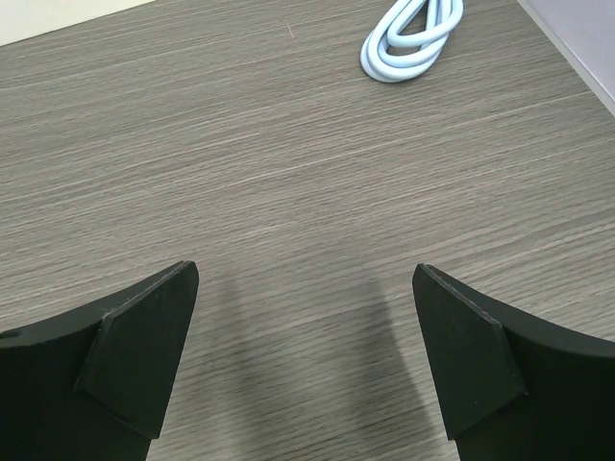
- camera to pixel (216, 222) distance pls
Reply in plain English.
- Depth: 21.5 cm.
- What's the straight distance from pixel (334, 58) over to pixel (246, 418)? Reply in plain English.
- The distance is about 24.2 cm.
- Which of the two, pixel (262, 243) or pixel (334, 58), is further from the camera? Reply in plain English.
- Pixel (334, 58) is more distant.
